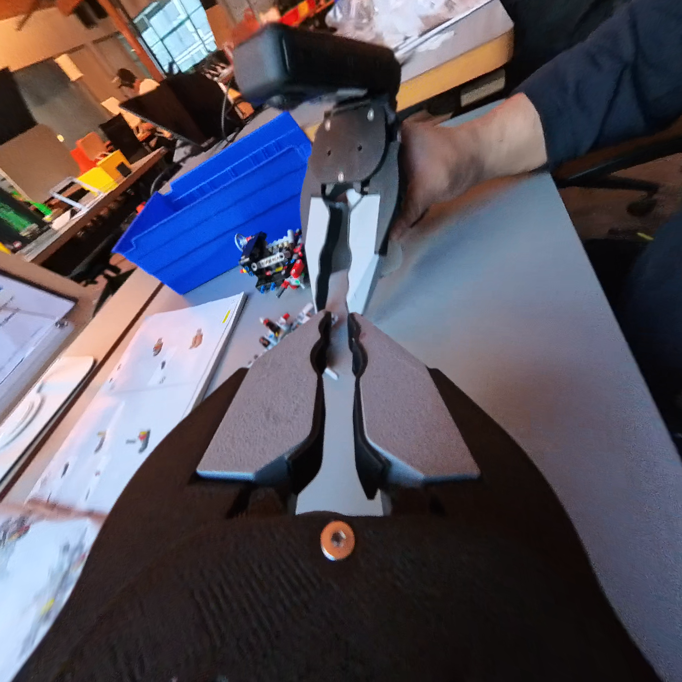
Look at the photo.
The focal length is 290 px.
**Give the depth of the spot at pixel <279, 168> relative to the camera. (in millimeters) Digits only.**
345

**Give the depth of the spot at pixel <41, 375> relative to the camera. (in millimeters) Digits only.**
354

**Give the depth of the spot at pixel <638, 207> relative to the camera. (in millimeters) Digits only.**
985

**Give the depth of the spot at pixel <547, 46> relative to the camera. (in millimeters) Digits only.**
648

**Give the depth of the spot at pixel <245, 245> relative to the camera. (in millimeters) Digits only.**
366

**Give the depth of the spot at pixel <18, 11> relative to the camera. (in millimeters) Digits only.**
4422

